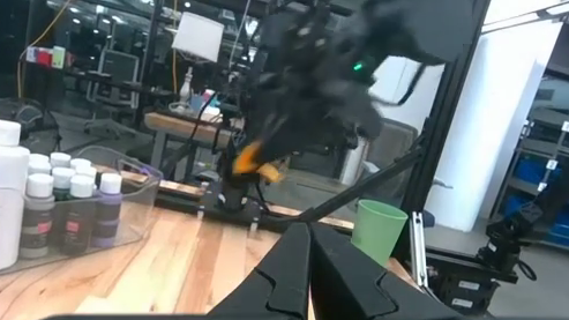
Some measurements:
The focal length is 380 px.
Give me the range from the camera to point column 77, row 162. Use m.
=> around 0.53 m
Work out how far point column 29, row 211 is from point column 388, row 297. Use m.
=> around 0.47 m
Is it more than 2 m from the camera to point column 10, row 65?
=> yes
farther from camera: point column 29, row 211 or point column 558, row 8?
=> point column 558, row 8
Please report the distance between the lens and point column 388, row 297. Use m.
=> around 0.06 m
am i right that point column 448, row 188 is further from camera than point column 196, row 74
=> yes
